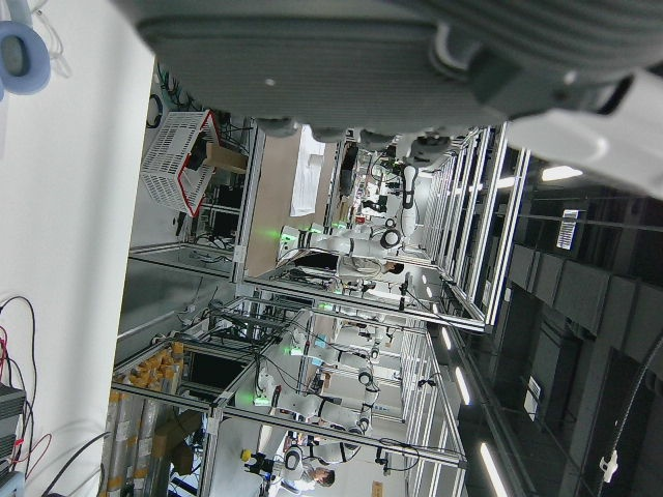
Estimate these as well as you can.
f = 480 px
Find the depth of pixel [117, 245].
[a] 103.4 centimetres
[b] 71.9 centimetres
a
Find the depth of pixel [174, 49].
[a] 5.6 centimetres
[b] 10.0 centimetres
b
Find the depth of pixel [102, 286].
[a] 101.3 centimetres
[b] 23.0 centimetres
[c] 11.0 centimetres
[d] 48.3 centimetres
a
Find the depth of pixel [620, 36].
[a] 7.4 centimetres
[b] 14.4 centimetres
a
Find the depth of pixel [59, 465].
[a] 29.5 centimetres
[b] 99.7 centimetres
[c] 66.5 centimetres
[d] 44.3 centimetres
b
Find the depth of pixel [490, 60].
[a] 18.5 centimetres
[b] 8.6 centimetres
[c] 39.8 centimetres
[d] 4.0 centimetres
b
